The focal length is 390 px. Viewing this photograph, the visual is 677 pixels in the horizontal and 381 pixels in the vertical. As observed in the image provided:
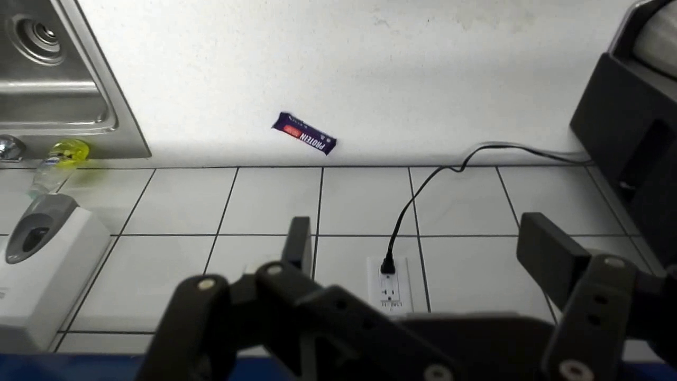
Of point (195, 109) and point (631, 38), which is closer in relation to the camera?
point (631, 38)

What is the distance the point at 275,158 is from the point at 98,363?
2.186ft

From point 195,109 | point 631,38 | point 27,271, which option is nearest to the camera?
point 27,271

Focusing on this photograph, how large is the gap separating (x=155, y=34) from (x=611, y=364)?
802 millimetres

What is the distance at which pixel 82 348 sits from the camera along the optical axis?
0.63 m

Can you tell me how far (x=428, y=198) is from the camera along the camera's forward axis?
0.84 metres

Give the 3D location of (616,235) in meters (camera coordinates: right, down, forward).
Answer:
(0.537, 0.097, 0.754)

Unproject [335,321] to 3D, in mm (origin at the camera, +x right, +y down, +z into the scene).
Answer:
(-1, 30, 85)

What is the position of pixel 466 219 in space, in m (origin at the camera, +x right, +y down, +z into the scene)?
(0.257, 0.069, 0.794)

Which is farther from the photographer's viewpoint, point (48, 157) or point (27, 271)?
point (48, 157)

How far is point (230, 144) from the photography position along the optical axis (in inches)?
34.50

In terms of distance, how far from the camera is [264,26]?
2.247 feet

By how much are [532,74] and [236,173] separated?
0.66m

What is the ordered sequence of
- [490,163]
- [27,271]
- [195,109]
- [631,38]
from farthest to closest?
[490,163] > [195,109] > [631,38] > [27,271]

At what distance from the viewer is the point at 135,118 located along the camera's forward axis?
0.83 metres

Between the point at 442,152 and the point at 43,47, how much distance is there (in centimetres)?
91.7

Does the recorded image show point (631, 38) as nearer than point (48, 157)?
Yes

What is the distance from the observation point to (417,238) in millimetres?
762

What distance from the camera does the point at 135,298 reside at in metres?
0.69

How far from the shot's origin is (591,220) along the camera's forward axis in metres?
0.78

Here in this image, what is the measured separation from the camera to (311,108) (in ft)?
2.64

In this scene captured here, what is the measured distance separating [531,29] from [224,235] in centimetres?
69.0

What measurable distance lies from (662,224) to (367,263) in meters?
0.46
